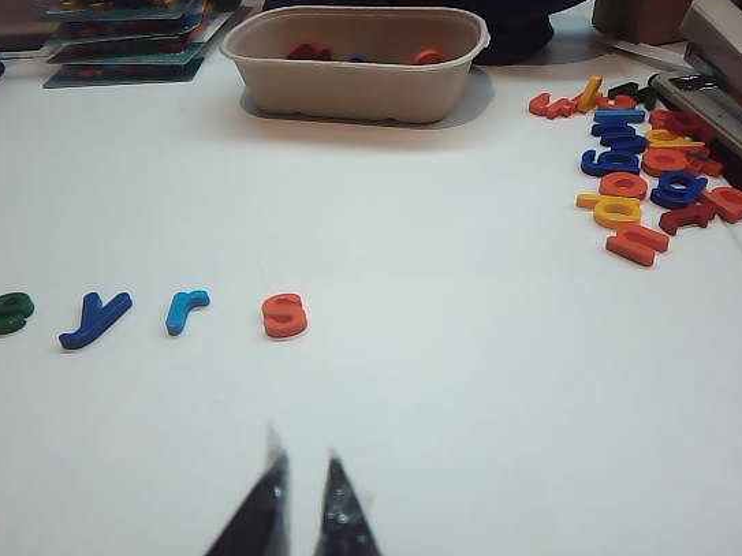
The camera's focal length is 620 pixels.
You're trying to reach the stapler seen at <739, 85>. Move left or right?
right
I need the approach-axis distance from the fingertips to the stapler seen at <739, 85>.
0.305 m
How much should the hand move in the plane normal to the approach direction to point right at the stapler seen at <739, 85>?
right by 0.228 m, down by 0.042 m
